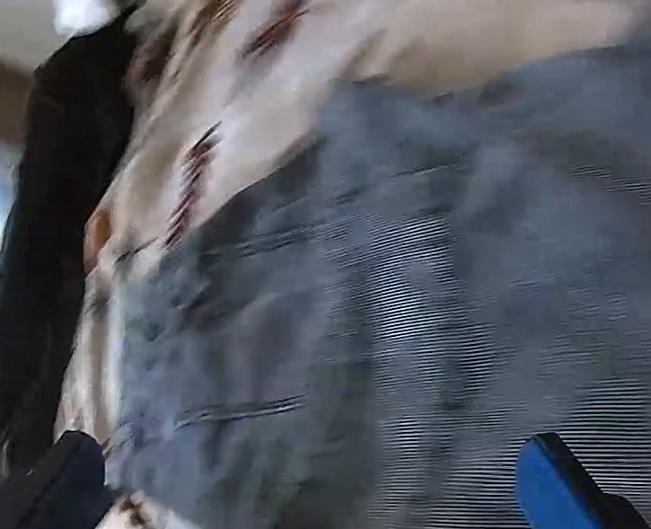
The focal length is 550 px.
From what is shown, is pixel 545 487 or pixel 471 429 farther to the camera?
pixel 471 429

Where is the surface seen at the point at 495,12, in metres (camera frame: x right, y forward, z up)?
(0.087, 0.253, 0.129)

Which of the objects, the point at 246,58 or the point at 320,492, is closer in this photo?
the point at 320,492

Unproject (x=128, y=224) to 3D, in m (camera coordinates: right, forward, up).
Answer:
(-0.208, 0.559, 0.043)

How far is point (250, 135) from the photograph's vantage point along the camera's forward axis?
43.8 centimetres

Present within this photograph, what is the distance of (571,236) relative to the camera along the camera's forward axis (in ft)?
0.538

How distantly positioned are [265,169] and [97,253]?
0.353 m

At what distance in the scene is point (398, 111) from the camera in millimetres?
236

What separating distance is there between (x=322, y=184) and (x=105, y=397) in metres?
0.364

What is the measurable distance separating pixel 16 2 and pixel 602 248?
1458 millimetres

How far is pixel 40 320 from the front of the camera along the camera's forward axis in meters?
0.671

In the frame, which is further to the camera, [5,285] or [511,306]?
[5,285]

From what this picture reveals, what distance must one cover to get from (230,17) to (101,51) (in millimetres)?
357

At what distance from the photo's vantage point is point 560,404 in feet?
0.478

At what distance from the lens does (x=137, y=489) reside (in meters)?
0.346

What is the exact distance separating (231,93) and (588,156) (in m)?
0.405

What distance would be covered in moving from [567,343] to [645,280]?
1.17 inches

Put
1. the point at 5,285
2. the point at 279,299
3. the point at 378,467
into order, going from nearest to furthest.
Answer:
the point at 378,467, the point at 279,299, the point at 5,285

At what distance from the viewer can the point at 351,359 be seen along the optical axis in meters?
0.237

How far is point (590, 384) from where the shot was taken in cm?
14.0

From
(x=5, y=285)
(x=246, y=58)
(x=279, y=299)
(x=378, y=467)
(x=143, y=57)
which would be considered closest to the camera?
(x=378, y=467)

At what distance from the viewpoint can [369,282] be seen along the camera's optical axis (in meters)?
0.240

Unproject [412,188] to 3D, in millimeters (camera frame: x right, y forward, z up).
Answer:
(37, 230, 32)
